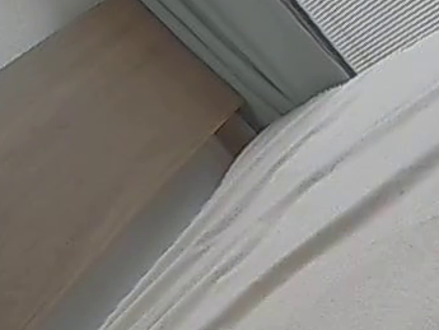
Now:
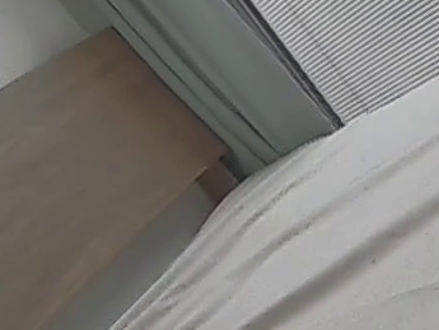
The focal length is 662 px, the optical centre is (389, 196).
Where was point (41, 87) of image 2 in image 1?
[61, 51]
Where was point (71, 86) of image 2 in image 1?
[90, 48]
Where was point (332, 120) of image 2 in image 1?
[345, 69]
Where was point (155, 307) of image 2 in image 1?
[188, 253]
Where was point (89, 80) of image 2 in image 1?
[107, 42]
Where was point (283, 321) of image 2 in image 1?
[320, 252]
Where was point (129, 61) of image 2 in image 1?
[145, 21]
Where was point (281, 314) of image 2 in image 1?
[318, 246]
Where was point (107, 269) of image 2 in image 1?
[136, 221]
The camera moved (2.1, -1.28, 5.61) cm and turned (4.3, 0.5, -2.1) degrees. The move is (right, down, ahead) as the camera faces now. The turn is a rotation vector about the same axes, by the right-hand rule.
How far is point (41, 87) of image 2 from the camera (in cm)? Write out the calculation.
Match in image 1: (61, 51)
Lens distortion: too large to triangulate
Depth by eye ≈ 121.6 cm
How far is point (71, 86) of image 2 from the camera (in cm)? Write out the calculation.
Match in image 1: (90, 48)
Lens distortion: too large to triangulate
Depth by eye ≈ 126.3 cm
